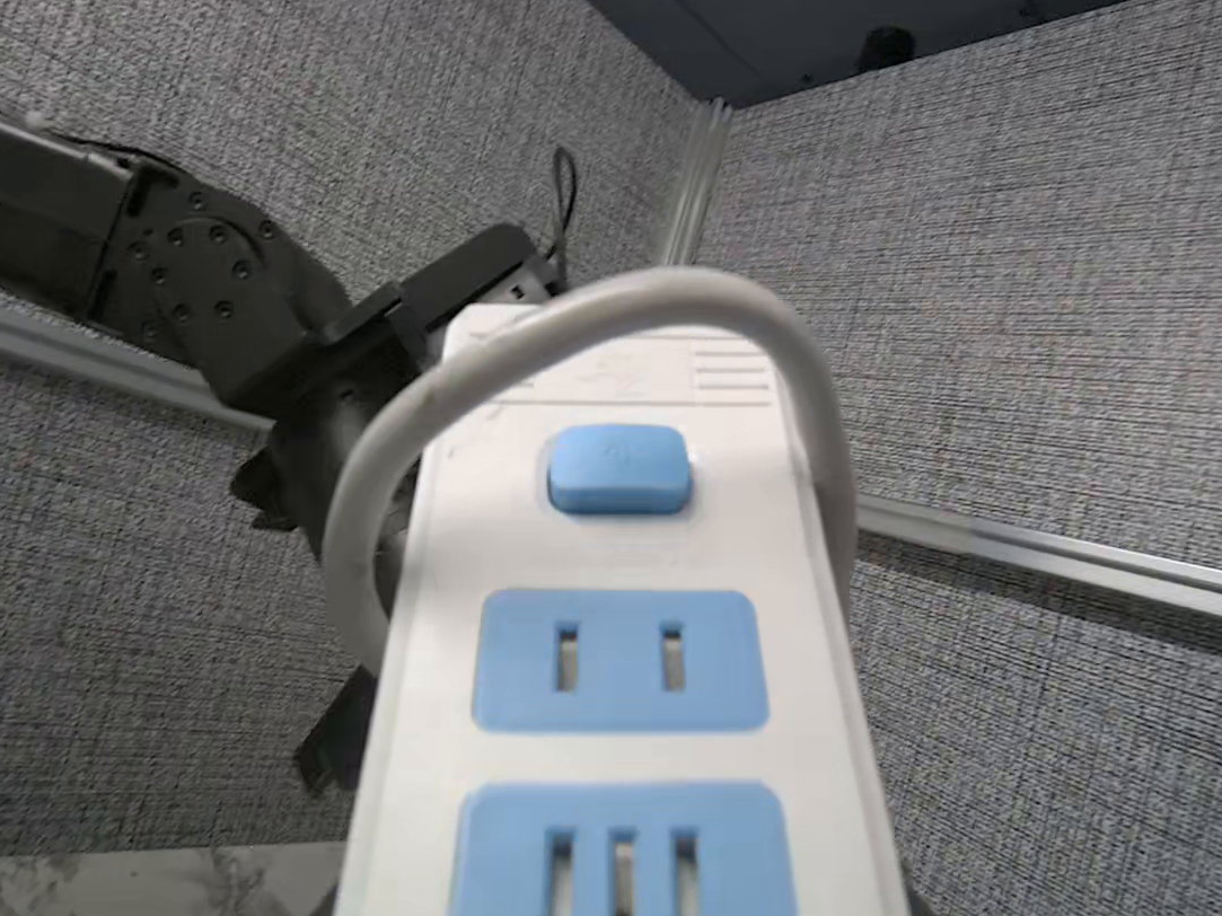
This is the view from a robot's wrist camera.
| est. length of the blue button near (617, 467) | 2 centimeters |
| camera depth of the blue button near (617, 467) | 11 centimeters |
